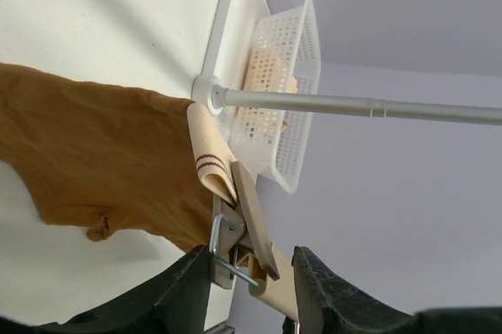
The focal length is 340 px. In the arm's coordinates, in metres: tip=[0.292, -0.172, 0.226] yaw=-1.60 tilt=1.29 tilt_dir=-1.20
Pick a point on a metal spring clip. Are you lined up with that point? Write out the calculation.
Metal spring clip: pixel (235, 244)
Where the gripper would land if lowered straight down: (252, 250)
Offset right in the picture ≈ 0.002 m
Offset up in the picture ≈ 0.000 m
Picture right, in the arm's axes = (cos(yaw), sin(yaw)) = (cos(-1.60), sin(-1.60)) = (-0.029, -1.000)
Picture up, in the arm's axes = (-sin(yaw), cos(yaw)) = (1.000, -0.029)
Move = offset right · picture right + offset up · picture up = 0.002 · (-0.029, -1.000) + 0.000 · (1.000, -0.029) = (0.000, -0.002) m
Target = tip + move = (0.292, -0.172) + (0.000, -0.002) = (0.292, -0.174) m
Distance to move = √(0.000² + (-0.002)²) = 0.002 m
Lined up (within 0.02 m)? 0.002 < 0.02, so yes
